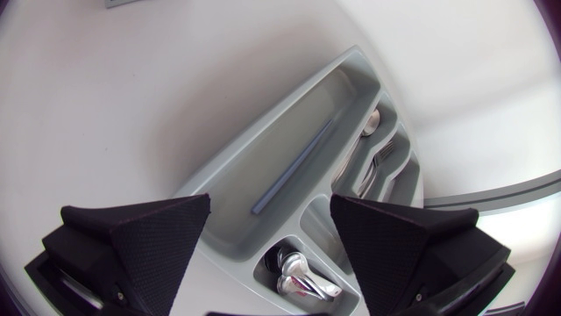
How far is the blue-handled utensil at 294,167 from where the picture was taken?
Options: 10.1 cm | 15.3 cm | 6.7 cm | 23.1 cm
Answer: 23.1 cm
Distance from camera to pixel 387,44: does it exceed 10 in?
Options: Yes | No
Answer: Yes
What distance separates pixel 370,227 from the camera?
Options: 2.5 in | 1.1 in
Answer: 2.5 in
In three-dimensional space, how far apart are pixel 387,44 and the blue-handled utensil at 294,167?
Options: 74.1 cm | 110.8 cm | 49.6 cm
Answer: 49.6 cm
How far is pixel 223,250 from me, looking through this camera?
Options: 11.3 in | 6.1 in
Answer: 6.1 in
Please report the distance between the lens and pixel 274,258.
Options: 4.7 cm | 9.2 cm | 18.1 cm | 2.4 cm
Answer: 18.1 cm
